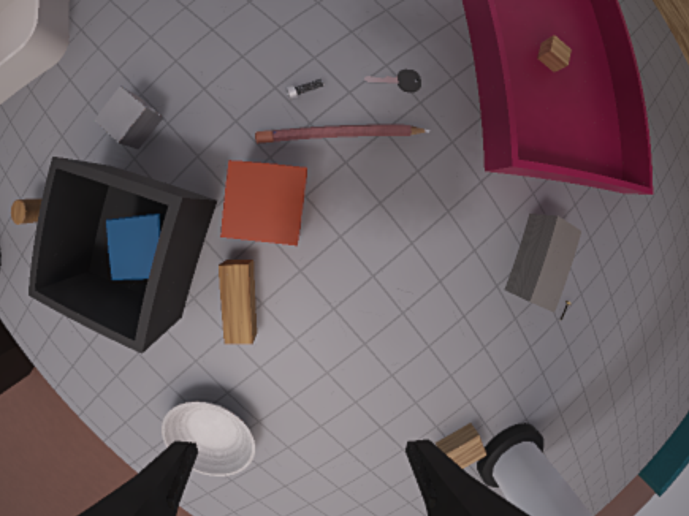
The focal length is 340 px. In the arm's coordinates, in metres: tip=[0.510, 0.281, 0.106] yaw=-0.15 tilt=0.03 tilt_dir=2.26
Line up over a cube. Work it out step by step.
Cube: at (263, 201)
Going straight down, the gripper lands at: (305, 306)
Offset right in the image ≈ -0.027 m
Offset up in the image ≈ 0.087 m
Image right, in the arm's axes = (cos(yaw), sin(yaw)) = (cos(-0.15), sin(-0.15)) = (0.989, -0.149)
Image up, in the arm's axes = (-sin(yaw), cos(yaw)) = (0.149, 0.989)
Move = offset right × image right + offset up × image up = -0.027 × (0.989, -0.149) + 0.087 × (0.149, 0.989) = (-0.014, 0.090) m
Goal = tip + move = (0.510, 0.281) + (-0.014, 0.090) = (0.496, 0.371) m
Distance to move = √((-0.014)² + 0.090²) = 0.091 m
Lined up already (within 0.02 m)? 0.091 ≥ 0.02, so no
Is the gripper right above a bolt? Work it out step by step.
Bolt: at (303, 89)
Going straight down, the gripper lands at: (305, 306)
Offset right in the image ≈ -0.001 m
Offset up in the image ≈ 0.181 m
Image right, in the arm's axes = (cos(yaw), sin(yaw)) = (cos(-0.15), sin(-0.15)) = (0.989, -0.149)
Image up, in the arm's axes = (-sin(yaw), cos(yaw)) = (0.149, 0.989)
Move = offset right × image right + offset up × image up = -0.001 × (0.989, -0.149) + 0.181 × (0.149, 0.989) = (0.026, 0.179) m
Goal = tip + move = (0.510, 0.281) + (0.026, 0.179) = (0.536, 0.460) m
Distance to move = √(0.026² + 0.179²) = 0.181 m
Lined up (within 0.02 m)? 0.181 ≥ 0.02, so no
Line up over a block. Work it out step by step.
Block: at (238, 301)
Going straight down, the gripper lands at: (305, 306)
Offset right in the image ≈ -0.052 m
Offset up in the image ≈ 0.011 m
Image right, in the arm's axes = (cos(yaw), sin(yaw)) = (cos(-0.15), sin(-0.15)) = (0.989, -0.149)
Image up, in the arm's axes = (-sin(yaw), cos(yaw)) = (0.149, 0.989)
Move = offset right × image right + offset up × image up = -0.052 × (0.989, -0.149) + 0.011 × (0.149, 0.989) = (-0.050, 0.019) m
Goal = tip + move = (0.510, 0.281) + (-0.050, 0.019) = (0.460, 0.300) m
Distance to move = √((-0.050)² + 0.019²) = 0.053 m
Lined up already (within 0.02 m)? 0.053 ≥ 0.02, so no
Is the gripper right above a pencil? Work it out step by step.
Pencil: at (336, 132)
Going straight down, the gripper lands at: (305, 306)
Offset right in the image ≈ 0.025 m
Offset up in the image ≈ 0.143 m
Image right, in the arm's axes = (cos(yaw), sin(yaw)) = (cos(-0.15), sin(-0.15)) = (0.989, -0.149)
Image up, in the arm's axes = (-sin(yaw), cos(yaw)) = (0.149, 0.989)
Move = offset right × image right + offset up × image up = 0.025 × (0.989, -0.149) + 0.143 × (0.149, 0.989) = (0.046, 0.138) m
Goal = tip + move = (0.510, 0.281) + (0.046, 0.138) = (0.556, 0.419) m
Distance to move = √(0.046² + 0.138²) = 0.145 m
Lined up (within 0.02 m)? 0.145 ≥ 0.02, so no
